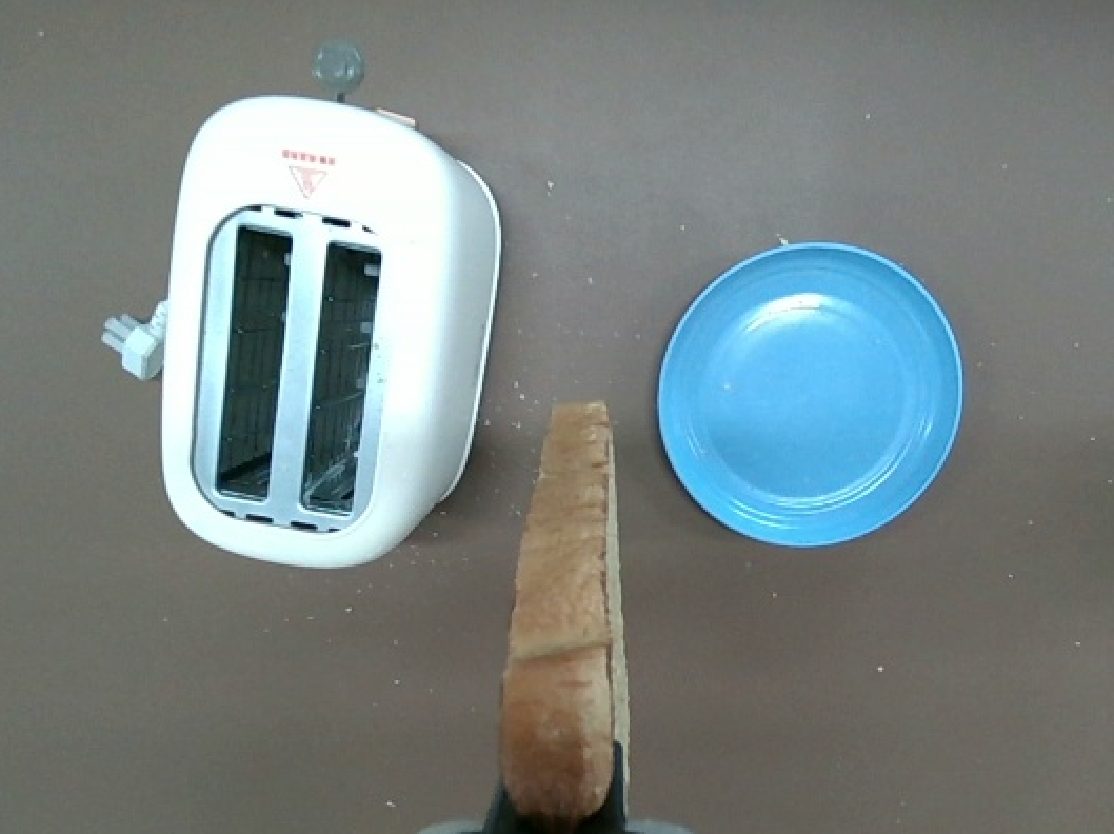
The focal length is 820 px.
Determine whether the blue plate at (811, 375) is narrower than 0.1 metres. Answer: no
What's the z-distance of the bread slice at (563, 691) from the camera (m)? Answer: Approximately 0.133 metres.
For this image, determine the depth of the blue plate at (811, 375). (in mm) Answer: Estimated at 541 millimetres.
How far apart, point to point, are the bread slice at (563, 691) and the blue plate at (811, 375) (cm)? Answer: The distance is about 44.3 centimetres.
